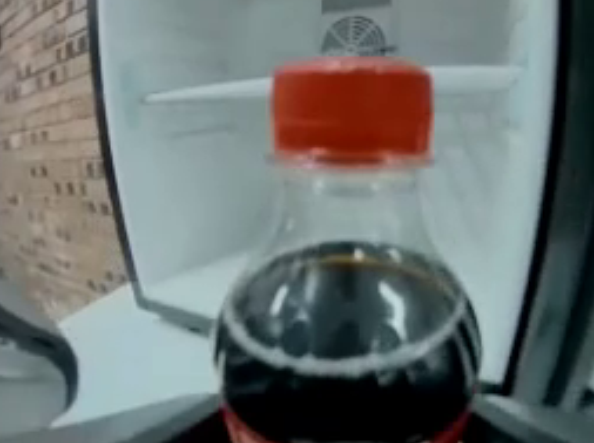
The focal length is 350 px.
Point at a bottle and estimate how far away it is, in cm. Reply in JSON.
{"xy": [348, 341], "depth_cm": 5.6}
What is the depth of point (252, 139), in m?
0.492
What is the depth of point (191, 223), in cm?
41.4
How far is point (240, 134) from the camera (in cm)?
47.6
